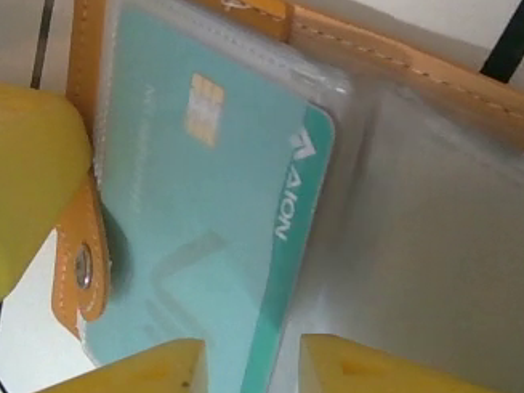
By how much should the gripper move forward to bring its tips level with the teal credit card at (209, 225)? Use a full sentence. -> Looking down the gripper's axis, the fingertips are behind the teal credit card at (209, 225) by 0.024 metres.
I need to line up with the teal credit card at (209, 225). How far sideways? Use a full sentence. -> The left/right displacement of the teal credit card at (209, 225) relative to the tool tip is 0.008 metres left.
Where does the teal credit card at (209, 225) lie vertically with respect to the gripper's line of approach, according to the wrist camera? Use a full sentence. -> The gripper's vertical error to the teal credit card at (209, 225), expressed in its own frame, is 0.009 metres up.
